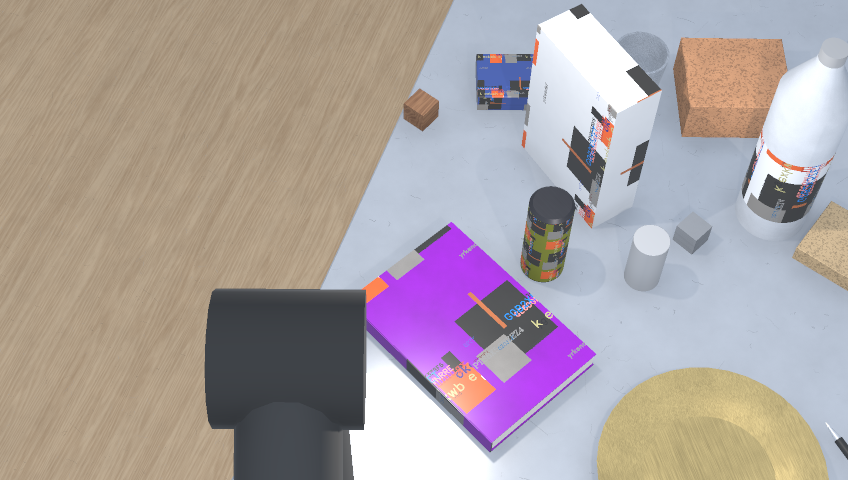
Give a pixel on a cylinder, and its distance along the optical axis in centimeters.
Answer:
[646,257], 165.1 centimeters

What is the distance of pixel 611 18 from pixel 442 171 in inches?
13.90

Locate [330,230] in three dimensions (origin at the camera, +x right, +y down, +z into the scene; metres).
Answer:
(-0.188, -0.019, 2.849)

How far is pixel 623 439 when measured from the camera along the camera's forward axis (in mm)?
1590

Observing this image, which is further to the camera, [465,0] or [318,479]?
[465,0]

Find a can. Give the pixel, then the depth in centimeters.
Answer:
(547, 233), 162.3 centimeters

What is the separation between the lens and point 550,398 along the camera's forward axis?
162.9 cm

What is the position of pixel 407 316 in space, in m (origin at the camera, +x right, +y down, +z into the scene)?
(-0.019, 0.089, 1.656)

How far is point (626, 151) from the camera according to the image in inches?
65.06

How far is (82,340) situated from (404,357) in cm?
124.2

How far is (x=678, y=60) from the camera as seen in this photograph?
1.868 meters

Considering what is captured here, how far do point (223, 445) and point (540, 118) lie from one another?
3.660ft

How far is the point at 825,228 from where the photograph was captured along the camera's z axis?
1.740m

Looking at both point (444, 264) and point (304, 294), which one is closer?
point (304, 294)

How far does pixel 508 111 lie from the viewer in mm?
1859

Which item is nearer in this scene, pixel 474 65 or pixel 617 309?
pixel 617 309

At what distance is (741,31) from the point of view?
6.382 ft

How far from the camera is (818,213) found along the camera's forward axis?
1.781 meters

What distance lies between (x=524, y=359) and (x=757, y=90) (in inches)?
19.06
